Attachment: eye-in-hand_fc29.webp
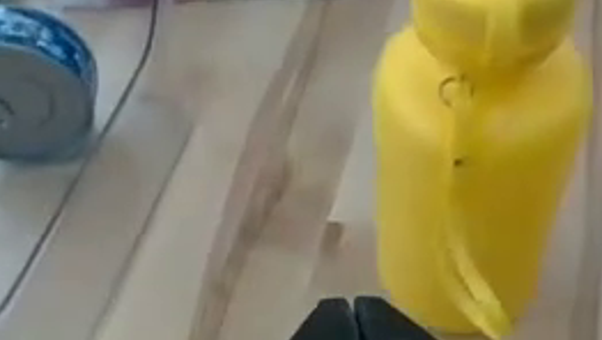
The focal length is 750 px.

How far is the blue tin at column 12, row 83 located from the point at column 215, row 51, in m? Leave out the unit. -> 0.13
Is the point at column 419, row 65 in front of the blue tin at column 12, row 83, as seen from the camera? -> Yes
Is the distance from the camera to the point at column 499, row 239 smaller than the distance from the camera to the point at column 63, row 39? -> Yes
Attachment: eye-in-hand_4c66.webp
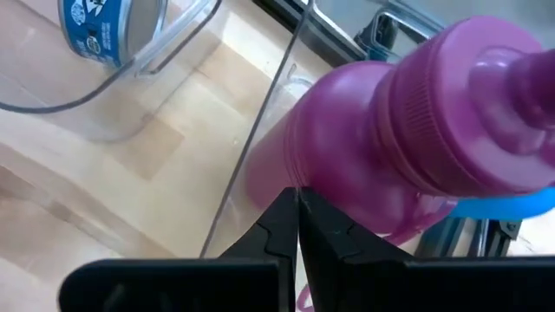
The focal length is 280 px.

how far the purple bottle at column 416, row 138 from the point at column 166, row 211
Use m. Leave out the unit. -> 0.18
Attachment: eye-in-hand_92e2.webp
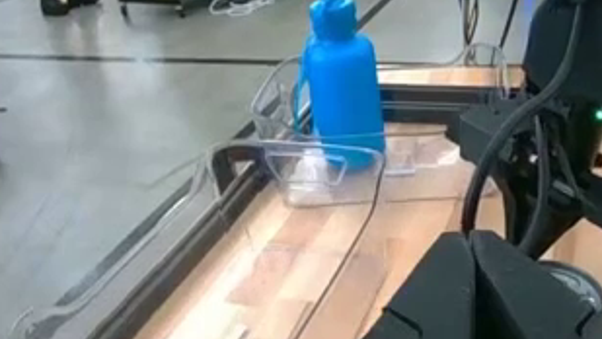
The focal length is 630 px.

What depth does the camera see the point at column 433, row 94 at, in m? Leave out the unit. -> 0.81
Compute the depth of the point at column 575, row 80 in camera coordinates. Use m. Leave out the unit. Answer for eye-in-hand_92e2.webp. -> 0.36
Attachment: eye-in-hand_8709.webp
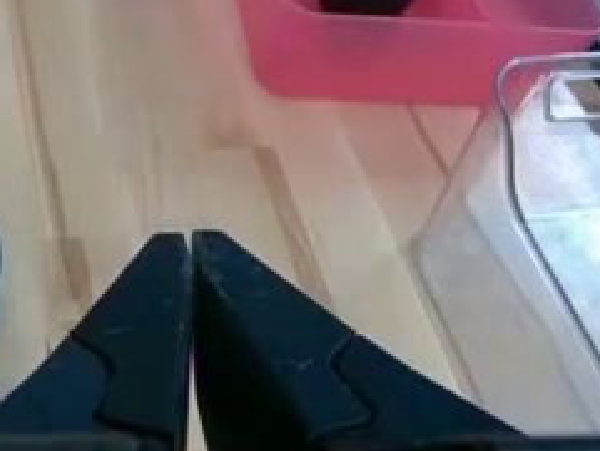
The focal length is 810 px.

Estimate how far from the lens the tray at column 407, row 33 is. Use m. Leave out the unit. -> 0.43
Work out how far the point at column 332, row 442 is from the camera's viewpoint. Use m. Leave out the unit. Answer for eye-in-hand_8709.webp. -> 0.06
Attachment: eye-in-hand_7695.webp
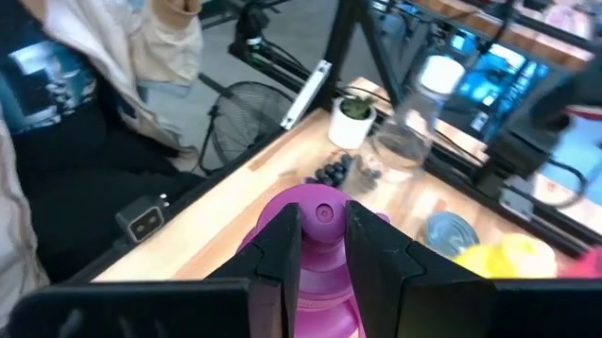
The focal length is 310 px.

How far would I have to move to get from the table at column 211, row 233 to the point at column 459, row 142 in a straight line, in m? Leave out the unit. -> 0.55
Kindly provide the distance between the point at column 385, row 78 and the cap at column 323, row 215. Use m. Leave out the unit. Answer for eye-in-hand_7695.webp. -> 0.50
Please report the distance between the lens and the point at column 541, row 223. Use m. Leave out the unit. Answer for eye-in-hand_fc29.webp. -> 0.26
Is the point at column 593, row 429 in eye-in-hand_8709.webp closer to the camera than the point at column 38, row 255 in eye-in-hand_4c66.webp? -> No
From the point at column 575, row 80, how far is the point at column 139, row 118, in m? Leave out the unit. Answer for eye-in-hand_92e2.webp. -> 2.93
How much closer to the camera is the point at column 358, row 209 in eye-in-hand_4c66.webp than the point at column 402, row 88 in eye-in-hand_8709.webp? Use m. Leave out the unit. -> 0.36
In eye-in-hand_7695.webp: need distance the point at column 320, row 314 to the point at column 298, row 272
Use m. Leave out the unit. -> 0.04
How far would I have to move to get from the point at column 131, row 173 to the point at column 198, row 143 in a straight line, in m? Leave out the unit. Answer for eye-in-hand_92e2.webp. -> 0.30
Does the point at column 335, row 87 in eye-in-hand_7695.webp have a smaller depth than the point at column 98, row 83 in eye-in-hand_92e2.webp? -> Yes
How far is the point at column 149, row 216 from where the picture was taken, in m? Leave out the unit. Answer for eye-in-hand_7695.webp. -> 0.40
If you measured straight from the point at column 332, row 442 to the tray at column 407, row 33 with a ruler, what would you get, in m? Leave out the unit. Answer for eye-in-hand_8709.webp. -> 0.39
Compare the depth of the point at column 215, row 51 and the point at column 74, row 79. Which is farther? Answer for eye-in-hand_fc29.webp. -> point at column 215, row 51
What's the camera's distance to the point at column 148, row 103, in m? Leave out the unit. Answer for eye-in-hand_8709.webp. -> 0.42
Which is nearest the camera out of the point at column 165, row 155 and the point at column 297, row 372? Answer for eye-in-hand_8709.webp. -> point at column 297, row 372
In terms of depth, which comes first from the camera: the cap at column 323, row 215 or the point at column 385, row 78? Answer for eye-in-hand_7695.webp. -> cap at column 323, row 215
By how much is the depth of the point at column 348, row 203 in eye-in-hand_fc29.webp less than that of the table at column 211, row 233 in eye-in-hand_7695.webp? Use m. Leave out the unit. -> 0.06
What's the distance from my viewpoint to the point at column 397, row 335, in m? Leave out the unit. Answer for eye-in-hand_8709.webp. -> 0.39
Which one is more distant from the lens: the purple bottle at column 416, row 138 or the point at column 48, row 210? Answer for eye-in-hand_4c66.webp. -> point at column 48, row 210
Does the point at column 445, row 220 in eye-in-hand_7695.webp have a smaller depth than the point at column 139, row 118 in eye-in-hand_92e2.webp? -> Yes
